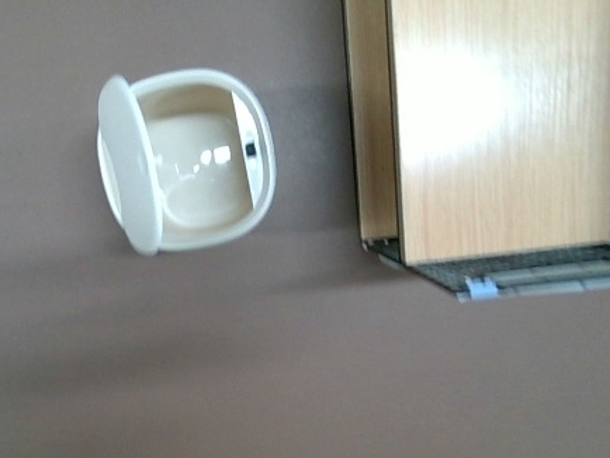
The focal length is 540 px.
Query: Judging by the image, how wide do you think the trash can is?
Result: The real-world width of the trash can is close to 133 mm.
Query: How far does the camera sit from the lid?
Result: In this image, the depth of the lid is roughly 395 mm.
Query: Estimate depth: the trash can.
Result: The picture puts the trash can at a depth of 535 mm.
